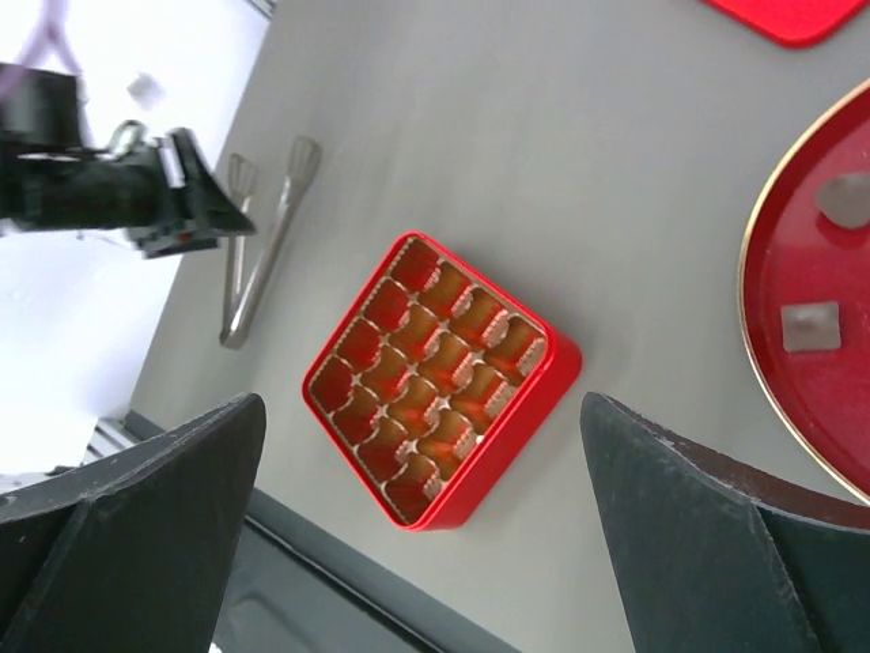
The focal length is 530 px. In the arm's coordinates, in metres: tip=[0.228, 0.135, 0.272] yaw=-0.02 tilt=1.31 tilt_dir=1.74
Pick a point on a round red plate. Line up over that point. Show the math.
Round red plate: pixel (798, 259)
Where the gripper would land: (647, 484)
Offset right in the picture ≈ 0.113 m
Offset up in the picture ≈ 0.129 m
Picture right, in the arm's axes = (cos(yaw), sin(yaw)) = (cos(-0.02), sin(-0.02)) = (1.000, -0.020)
Picture up, in the arm's axes = (-sin(yaw), cos(yaw)) = (0.020, 1.000)
Move = offset right · picture right + offset up · picture up = 0.113 · (1.000, -0.020) + 0.129 · (0.020, 1.000) = (0.116, 0.127) m
New position = tip + move = (0.228, 0.135) + (0.116, 0.127) = (0.344, 0.262) m
Distance to move = √(0.116² + 0.127²) = 0.172 m
Lined up already (within 0.02 m)? 0.172 ≥ 0.02, so no
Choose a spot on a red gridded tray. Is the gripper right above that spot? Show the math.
Red gridded tray: pixel (437, 377)
Where the gripper would land: (647, 484)
Offset right in the picture ≈ -0.145 m
Offset up in the picture ≈ 0.089 m
Picture right, in the arm's axes = (cos(yaw), sin(yaw)) = (cos(-0.02), sin(-0.02)) = (1.000, -0.020)
Picture up, in the arm's axes = (-sin(yaw), cos(yaw)) = (0.020, 1.000)
Move = offset right · picture right + offset up · picture up = -0.145 · (1.000, -0.020) + 0.089 · (0.020, 1.000) = (-0.143, 0.092) m
New position = tip + move = (0.228, 0.135) + (-0.143, 0.092) = (0.085, 0.227) m
Distance to move = √((-0.143)² + 0.092²) = 0.170 m
Lined up (within 0.02 m)? 0.170 ≥ 0.02, so no
